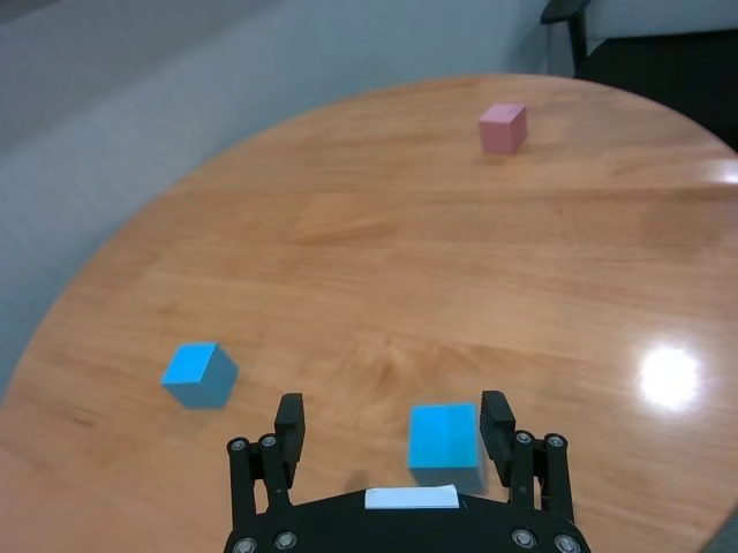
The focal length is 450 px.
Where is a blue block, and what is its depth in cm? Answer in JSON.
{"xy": [201, 375], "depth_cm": 27.0}
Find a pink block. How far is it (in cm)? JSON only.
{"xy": [503, 123], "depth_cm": 37.5}
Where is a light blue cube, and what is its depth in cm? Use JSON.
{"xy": [444, 449], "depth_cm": 19.3}
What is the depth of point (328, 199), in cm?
42.9
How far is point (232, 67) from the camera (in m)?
0.588
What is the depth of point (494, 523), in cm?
9.8
